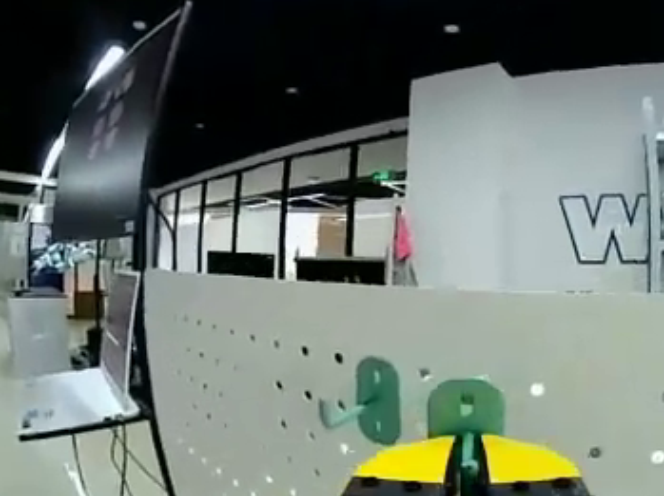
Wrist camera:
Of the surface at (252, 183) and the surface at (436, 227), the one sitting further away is the surface at (252, 183).
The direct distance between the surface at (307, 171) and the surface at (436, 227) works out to 2.18 m.
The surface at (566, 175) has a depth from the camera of 2.27 m.
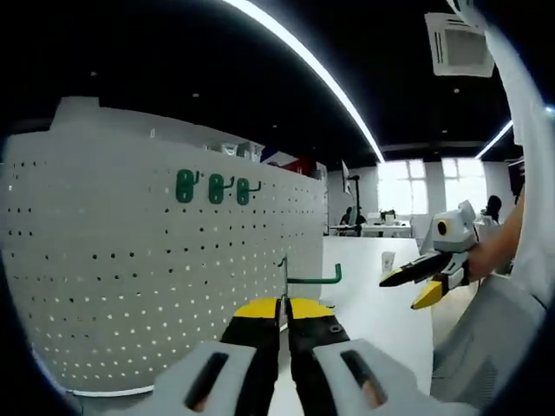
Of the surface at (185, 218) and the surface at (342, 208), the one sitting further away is the surface at (342, 208).
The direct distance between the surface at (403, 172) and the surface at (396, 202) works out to 0.99 m.
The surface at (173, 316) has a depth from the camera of 0.19 m.
